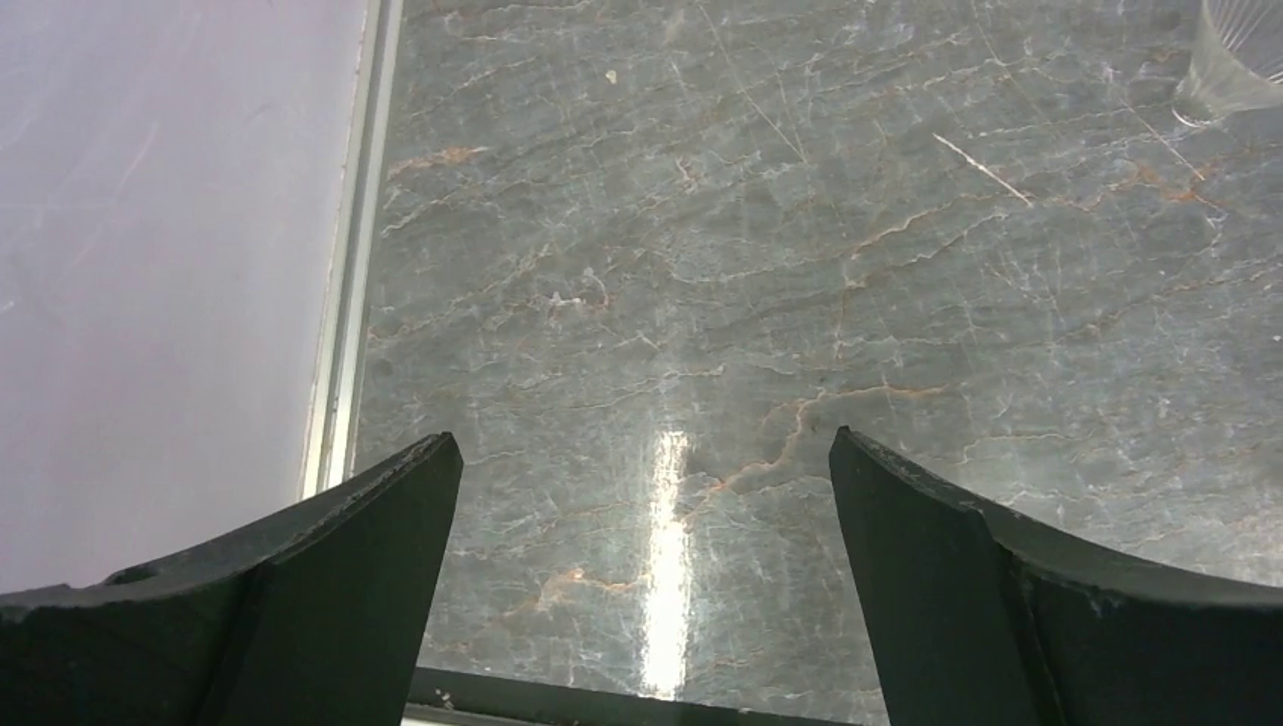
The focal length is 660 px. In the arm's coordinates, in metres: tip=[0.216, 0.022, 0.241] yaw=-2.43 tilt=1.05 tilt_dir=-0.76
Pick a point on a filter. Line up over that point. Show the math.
Filter: pixel (1232, 82)
Going straight down, the gripper lands at: (713, 460)
Gap right in the picture ≈ 0.277 m
Gap up in the picture ≈ 0.196 m
Picture right, in the arm's axes = (cos(yaw), sin(yaw)) = (cos(-2.43), sin(-2.43)) = (-0.757, -0.653)
Picture up, in the arm's axes = (-sin(yaw), cos(yaw)) = (0.653, -0.757)
Move = gap right · picture right + gap up · picture up = 0.277 · (-0.757, -0.653) + 0.196 · (0.653, -0.757) = (-0.082, -0.329) m
Goal = tip + move = (0.216, 0.022) + (-0.082, -0.329) = (0.134, -0.307) m
Length of the move = √((-0.082)² + (-0.329)²) = 0.339 m
Lined up before moving (within 0.02 m)? 0.339 ≥ 0.02, so no
